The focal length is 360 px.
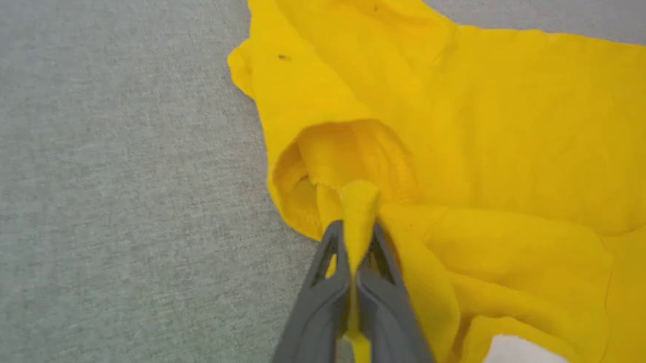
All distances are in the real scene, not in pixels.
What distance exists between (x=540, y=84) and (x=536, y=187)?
7.8 cm

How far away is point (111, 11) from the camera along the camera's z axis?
0.207 metres

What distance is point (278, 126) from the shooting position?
5.44 inches

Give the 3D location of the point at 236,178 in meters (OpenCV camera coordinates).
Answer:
(-0.034, -0.001, 0.150)

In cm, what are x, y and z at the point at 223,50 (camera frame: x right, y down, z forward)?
(-5.1, -6.8, 19.4)

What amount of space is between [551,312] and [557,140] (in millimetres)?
102

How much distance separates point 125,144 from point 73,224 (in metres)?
0.037

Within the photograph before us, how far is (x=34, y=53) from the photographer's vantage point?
0.598 ft

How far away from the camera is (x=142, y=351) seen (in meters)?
0.115

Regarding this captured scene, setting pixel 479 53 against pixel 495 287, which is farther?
pixel 479 53

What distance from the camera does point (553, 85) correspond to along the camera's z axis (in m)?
0.202

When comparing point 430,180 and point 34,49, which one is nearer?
point 430,180

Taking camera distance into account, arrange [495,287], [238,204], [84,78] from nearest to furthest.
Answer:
[495,287] < [238,204] < [84,78]

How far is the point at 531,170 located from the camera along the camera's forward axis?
16.4cm

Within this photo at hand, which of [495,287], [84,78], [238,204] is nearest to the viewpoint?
[495,287]

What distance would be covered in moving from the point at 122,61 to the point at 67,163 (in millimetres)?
62

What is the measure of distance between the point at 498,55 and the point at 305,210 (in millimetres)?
159

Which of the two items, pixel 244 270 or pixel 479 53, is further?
pixel 479 53

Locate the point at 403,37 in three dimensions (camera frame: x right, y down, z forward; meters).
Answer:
(0.047, -0.084, 0.207)

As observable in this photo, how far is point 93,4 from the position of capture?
8.24 inches

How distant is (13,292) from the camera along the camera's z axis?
0.397 feet

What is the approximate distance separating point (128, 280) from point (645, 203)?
0.228 m

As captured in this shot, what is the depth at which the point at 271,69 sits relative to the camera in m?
0.166
